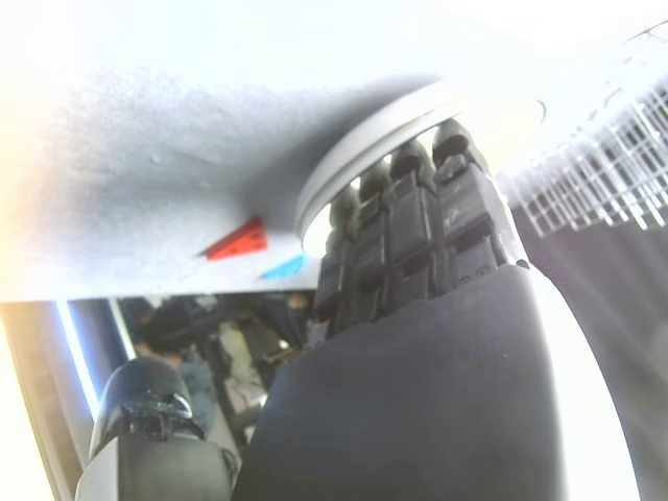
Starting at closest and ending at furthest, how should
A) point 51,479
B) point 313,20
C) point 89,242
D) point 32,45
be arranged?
1. point 32,45
2. point 313,20
3. point 89,242
4. point 51,479

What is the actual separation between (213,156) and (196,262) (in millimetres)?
131

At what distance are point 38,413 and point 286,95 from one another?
0.45 meters

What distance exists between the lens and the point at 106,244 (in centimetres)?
18.8

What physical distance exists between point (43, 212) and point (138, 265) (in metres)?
0.09

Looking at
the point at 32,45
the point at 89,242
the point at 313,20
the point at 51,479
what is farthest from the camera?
the point at 51,479

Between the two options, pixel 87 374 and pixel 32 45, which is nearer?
pixel 32 45

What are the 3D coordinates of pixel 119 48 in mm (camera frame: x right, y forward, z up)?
(-69, 98, 63)

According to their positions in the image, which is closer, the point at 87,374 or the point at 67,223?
the point at 67,223

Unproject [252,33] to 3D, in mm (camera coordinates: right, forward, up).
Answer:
(-35, 115, 78)

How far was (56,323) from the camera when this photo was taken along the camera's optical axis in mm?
410

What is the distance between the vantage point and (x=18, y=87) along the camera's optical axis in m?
0.09

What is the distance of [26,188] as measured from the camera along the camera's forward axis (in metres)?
0.12

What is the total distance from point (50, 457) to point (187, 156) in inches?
15.97

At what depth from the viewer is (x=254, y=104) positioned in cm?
14.6

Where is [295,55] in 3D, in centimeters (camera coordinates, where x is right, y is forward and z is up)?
(-2.4, 13.2, 8.1)

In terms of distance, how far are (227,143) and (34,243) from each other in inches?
3.96

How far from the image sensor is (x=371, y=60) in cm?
15.5

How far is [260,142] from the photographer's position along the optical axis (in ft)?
0.56

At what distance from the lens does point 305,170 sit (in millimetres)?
219

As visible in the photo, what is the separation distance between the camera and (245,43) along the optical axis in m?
0.12

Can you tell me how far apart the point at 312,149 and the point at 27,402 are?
42.9cm

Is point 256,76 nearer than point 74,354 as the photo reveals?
Yes
